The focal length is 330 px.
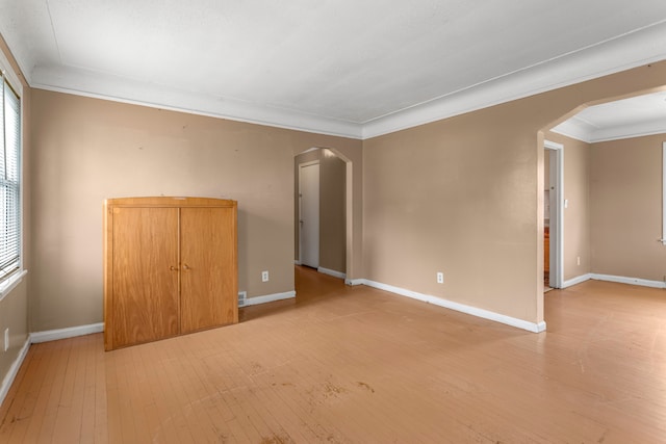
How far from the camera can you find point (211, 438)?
1.77 m

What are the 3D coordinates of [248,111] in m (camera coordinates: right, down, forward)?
(-1.03, -1.34, 4.07)

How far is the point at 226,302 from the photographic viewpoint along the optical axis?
345 centimetres

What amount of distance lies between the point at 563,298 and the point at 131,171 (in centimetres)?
545

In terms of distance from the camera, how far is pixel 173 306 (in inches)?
124

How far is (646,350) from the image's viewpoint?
2.83m

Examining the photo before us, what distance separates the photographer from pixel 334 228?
604cm

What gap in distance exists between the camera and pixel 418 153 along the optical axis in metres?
4.38

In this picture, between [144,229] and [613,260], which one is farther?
[613,260]

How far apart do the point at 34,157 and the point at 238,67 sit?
1.97 m

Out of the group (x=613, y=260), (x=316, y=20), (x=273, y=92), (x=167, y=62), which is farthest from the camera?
(x=613, y=260)

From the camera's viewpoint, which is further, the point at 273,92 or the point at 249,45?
the point at 273,92

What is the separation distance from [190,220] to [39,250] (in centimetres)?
130

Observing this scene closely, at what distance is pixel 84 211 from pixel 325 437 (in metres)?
2.97

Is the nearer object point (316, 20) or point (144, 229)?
point (316, 20)

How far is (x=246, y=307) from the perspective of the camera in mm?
4109

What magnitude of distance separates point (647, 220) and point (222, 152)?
6248mm

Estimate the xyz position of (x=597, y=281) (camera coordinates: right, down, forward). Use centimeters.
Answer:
(432, 97, 545)

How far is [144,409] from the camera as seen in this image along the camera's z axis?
2.01m

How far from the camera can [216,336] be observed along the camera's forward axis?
10.4 ft

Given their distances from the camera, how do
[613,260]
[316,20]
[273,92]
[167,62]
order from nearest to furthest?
[316,20]
[167,62]
[273,92]
[613,260]

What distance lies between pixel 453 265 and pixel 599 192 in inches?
138

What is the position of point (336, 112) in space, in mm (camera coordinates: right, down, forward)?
(48, -1446, 4430)
